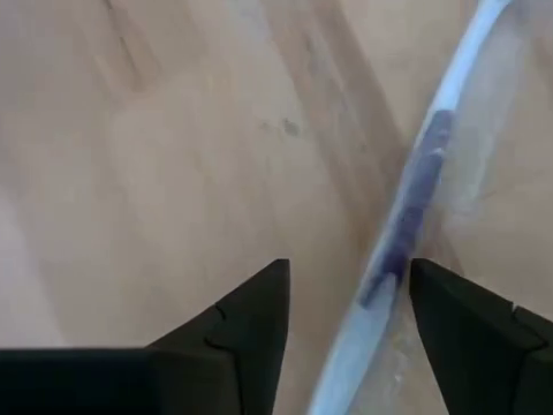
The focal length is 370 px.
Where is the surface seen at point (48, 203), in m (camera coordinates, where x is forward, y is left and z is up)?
(0.146, 0.084, 0.001)

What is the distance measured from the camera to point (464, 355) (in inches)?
2.83

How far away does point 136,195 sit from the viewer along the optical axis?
0.450 ft

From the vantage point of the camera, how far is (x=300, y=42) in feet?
0.393

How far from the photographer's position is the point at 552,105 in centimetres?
10.0

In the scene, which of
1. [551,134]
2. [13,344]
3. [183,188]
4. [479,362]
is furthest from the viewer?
[13,344]

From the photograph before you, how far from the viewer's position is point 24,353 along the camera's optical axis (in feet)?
0.124

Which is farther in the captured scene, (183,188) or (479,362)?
(183,188)

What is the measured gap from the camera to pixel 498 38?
104mm

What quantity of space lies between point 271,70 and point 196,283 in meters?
0.076

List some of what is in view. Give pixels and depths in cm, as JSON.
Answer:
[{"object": "wrapped blue-handled toothbrush", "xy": [411, 219], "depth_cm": 11.1}]

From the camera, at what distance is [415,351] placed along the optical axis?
113 millimetres

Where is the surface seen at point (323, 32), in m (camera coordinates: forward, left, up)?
(0.118, -0.015, 0.056)

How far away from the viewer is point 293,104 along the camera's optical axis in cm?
12.1

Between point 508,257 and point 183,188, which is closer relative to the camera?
point 508,257

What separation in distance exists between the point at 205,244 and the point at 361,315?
0.057m

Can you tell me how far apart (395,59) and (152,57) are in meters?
0.083

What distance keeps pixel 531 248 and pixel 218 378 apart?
9.9 cm
